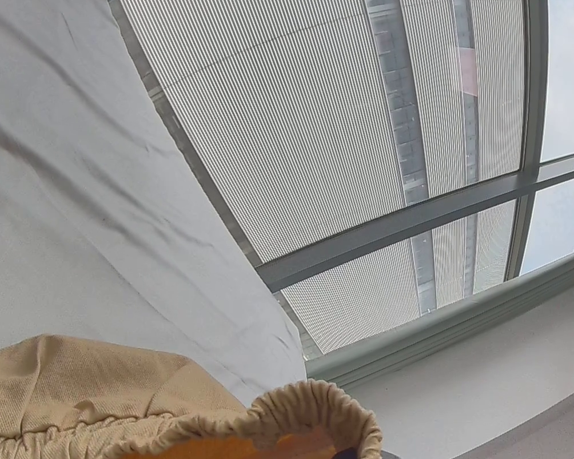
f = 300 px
How far away from the viewer does the spot at (x=525, y=443) sit? (in centimetres) Spell it out.
one hundred fifty centimetres
What is the depth value of the spot at (x=455, y=168)? (in centimetres) Spell it out.
one hundred forty-three centimetres
Guess how far the spot at (x=557, y=227) is from the lens. (in centimetres) Spell it out.
one hundred sixty-six centimetres
What distance is the spot at (x=306, y=219) from the camera at? (in centimetres) Spell it out.
one hundred forty-nine centimetres
How far is the spot at (x=557, y=227) away from the spot at (x=525, y=443)? (in centimetres) Spell it out.
one hundred eighty-eight centimetres
What distance is there between the spot at (x=455, y=168) and the spot at (x=306, y=219)? (in centimetres) Spell it out.
eighty-four centimetres
